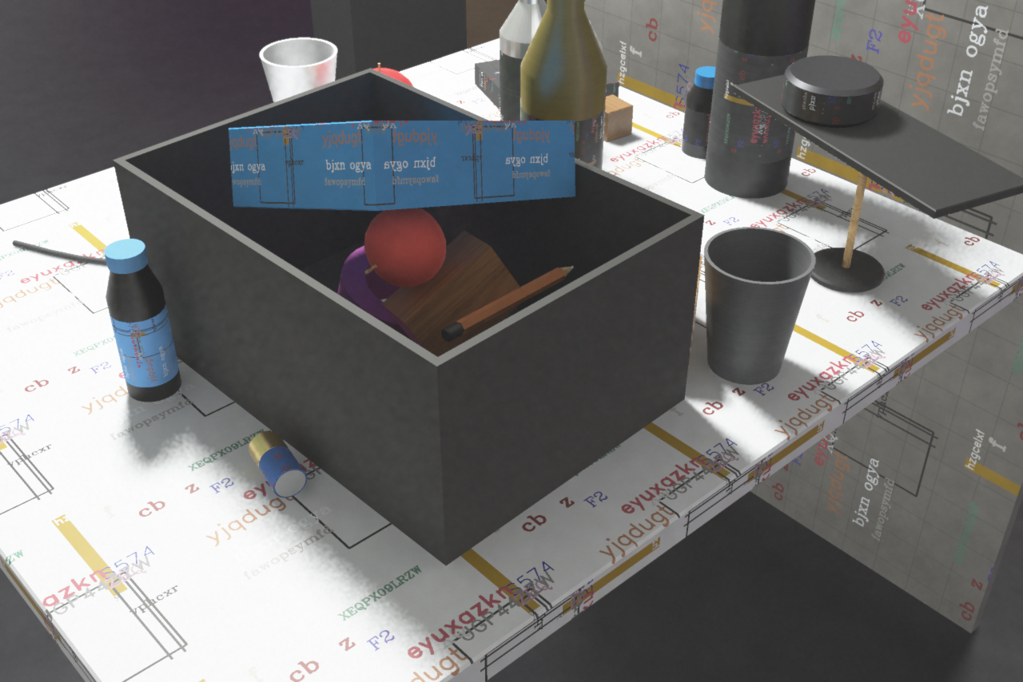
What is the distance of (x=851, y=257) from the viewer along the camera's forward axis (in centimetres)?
110.0

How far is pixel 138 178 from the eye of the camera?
907 mm

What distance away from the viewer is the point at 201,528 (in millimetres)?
838

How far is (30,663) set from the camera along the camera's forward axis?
1.50 meters

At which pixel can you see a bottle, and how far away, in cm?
(141, 323), 91.1 cm

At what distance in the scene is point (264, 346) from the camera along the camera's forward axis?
871 millimetres

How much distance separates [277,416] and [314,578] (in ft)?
0.51

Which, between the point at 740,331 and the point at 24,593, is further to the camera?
the point at 740,331

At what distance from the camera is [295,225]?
1083mm

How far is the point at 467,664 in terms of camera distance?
0.74 metres

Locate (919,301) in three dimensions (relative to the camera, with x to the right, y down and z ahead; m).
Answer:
(0.369, -0.036, 1.073)

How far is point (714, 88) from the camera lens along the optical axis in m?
1.20

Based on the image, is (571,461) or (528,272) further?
(528,272)

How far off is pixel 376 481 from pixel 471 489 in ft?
0.26

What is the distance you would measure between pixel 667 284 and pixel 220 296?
33.4cm

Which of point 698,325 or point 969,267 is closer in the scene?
point 698,325

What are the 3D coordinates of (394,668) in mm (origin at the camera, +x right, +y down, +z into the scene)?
(-73, 204, 738)

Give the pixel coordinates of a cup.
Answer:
[750, 307]

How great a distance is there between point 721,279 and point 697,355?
106mm
